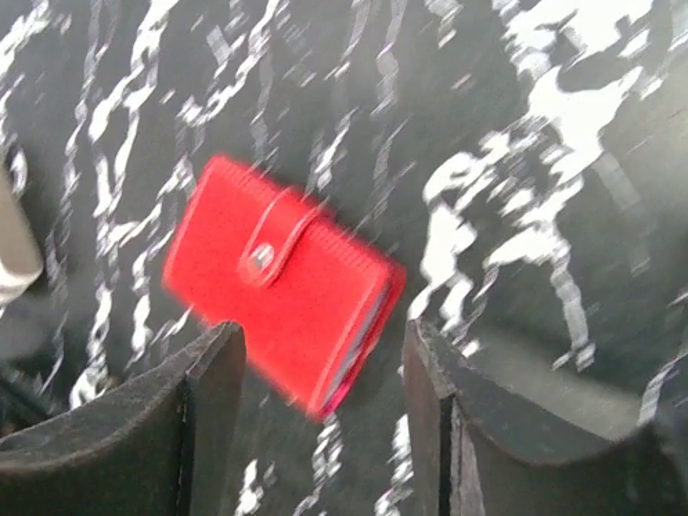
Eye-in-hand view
1. From where this photo was taken, how far away is the spot at pixel (226, 101) in mm?
approximately 290 millimetres
2. distance the spot at pixel (11, 141) and the spot at pixel (226, 101)
I need it in mm.
approximately 189 millimetres
3. Tell me the distance from the viewpoint to the spot at pixel (622, 165). I need it in mm.
approximately 200 millimetres
4. What is the depth value of the spot at pixel (535, 291) in mm?
approximately 218 millimetres
